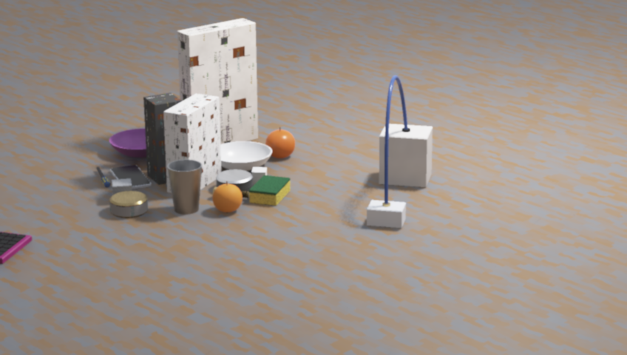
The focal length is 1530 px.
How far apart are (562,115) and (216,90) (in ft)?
3.106

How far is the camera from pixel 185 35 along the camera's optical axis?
12.191 feet

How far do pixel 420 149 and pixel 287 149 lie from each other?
0.369 m

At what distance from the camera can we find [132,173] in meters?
3.669

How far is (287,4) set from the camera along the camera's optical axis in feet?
17.064

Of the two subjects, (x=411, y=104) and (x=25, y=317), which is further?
(x=411, y=104)

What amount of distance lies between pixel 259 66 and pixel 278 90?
247mm

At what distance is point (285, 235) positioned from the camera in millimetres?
3327

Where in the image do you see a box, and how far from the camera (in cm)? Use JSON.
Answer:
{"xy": [222, 73], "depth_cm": 379.6}

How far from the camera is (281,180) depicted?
3.551 meters

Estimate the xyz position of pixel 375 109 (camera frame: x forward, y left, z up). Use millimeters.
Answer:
(4130, -167, 183)

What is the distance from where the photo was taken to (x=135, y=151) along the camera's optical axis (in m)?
3.746

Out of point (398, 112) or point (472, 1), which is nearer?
point (398, 112)

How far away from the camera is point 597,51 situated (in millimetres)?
4635

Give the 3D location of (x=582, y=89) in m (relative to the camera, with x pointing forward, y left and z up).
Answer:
(4.286, -0.753, 0.247)

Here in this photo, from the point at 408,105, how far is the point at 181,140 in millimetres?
872

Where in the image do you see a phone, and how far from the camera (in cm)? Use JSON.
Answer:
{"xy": [132, 174], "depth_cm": 365.9}

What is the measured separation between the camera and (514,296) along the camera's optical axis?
302.7cm

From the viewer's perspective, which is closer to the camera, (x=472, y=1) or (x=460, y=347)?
(x=460, y=347)
